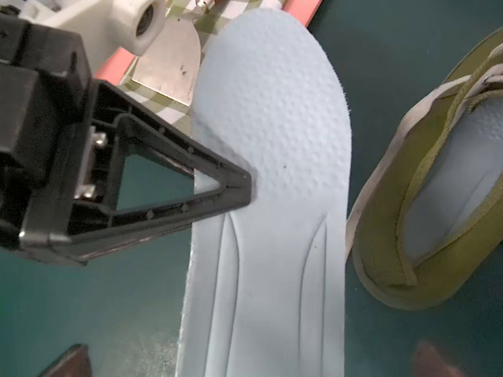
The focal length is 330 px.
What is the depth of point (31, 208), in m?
0.112
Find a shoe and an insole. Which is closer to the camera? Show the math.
Shoe: pixel (470, 172), depth ≈ 24.5 cm
Insole: pixel (278, 131), depth ≈ 15.2 cm
Compare the depths: 15.2 < 24.5
Answer: insole
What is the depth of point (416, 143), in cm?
24.1
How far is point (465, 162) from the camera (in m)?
0.247
